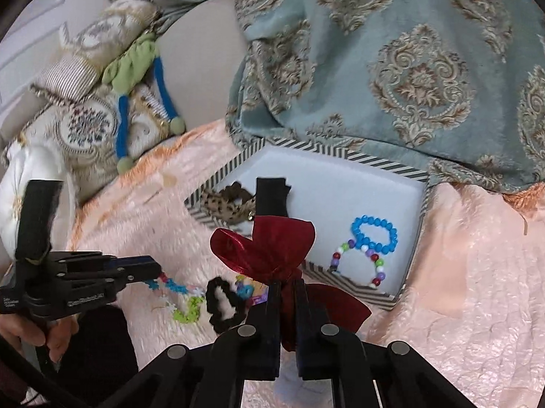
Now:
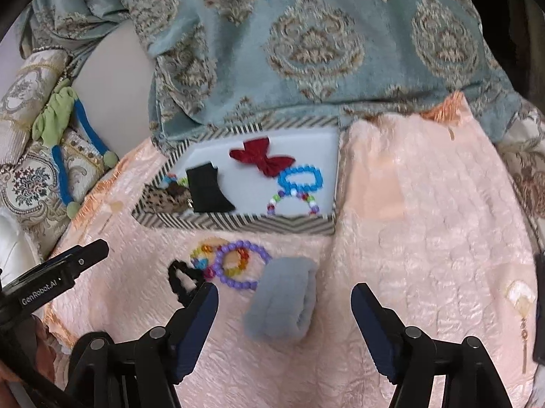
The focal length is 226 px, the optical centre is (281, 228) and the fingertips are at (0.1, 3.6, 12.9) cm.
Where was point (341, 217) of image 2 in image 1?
[404, 296]
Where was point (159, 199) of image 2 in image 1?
[218, 205]
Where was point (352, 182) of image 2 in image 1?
[426, 257]
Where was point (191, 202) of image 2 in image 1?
[252, 216]
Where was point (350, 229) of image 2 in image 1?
[408, 313]
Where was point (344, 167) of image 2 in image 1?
[421, 236]
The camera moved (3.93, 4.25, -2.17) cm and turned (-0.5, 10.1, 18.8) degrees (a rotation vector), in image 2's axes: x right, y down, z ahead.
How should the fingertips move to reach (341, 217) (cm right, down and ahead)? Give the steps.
Match in image 1: (404, 296)
Lens distortion: too large to triangulate
Estimated depth ~ 23.7 cm
Right of the camera ~ 6.5 cm
Down from the camera ~ -1.3 cm
Offset = (right, down, depth) - fingertips = (6.5, -1.3, 23.7) - (0.1, 3.6, 12.9) = (6.4, -4.9, 10.8) cm
If I closed now, would that point be between the fingertips? no
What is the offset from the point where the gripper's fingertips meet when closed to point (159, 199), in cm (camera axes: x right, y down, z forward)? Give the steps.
Match in image 1: (218, 205)
Lens distortion: too large to triangulate
Estimated depth ~ 30.4 cm
Right of the camera ~ -18.4 cm
Down from the camera ~ -4.5 cm
Offset = (right, down, depth) - fingertips = (-18.4, -4.5, 30.4) - (0.1, 3.6, 12.9) = (-18.5, -8.1, 17.5) cm
If I closed now, would that point be between the fingertips? no
